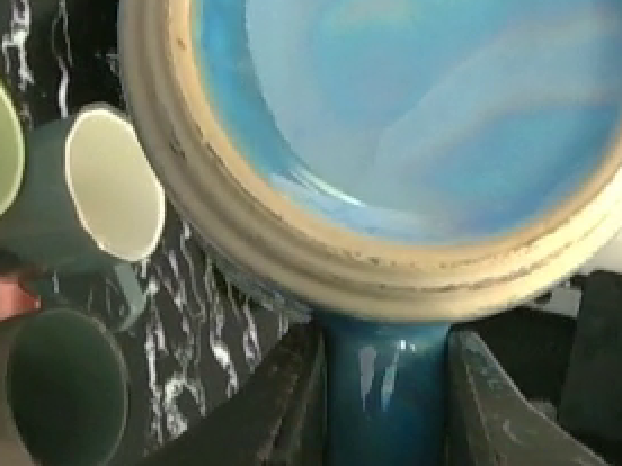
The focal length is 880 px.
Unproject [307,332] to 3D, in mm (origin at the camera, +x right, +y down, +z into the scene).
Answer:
(0, 14, 128)

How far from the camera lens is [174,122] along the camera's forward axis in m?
0.113

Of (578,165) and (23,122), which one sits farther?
(23,122)

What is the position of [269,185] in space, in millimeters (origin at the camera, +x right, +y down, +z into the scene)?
(-5, -6, 114)

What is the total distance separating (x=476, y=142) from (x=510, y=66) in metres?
0.012

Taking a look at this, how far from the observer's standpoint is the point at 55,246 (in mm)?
466

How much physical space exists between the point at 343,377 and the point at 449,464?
2.2 cm

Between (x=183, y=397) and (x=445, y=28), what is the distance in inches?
24.02

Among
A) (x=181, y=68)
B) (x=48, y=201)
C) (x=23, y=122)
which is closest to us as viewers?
(x=181, y=68)

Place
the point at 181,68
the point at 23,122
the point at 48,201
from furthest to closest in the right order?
1. the point at 23,122
2. the point at 48,201
3. the point at 181,68

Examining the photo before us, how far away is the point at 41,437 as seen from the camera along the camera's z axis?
47.3 centimetres

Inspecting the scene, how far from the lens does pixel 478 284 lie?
0.114 metres

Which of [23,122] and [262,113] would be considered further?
[23,122]

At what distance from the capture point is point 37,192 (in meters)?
0.456

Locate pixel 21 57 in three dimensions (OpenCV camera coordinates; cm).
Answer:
(-19.4, -11.9, 61.4)

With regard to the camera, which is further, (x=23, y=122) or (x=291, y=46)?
(x=23, y=122)

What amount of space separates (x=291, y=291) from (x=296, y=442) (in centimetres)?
2.8

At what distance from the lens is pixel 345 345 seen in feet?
0.414

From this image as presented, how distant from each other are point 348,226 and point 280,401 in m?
0.025

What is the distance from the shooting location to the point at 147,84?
11.4 centimetres

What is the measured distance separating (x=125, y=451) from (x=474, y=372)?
1.791 ft

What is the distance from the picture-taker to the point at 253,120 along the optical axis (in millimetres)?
116

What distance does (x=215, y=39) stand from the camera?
116 millimetres
